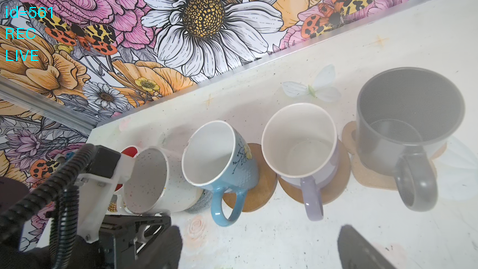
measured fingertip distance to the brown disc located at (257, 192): 20.7 cm
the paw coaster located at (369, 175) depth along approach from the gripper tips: 13.2 cm
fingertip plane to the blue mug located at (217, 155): 18.2 cm
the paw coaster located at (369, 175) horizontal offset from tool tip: right by 14.9 cm
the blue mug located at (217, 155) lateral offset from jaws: left by 6.3 cm
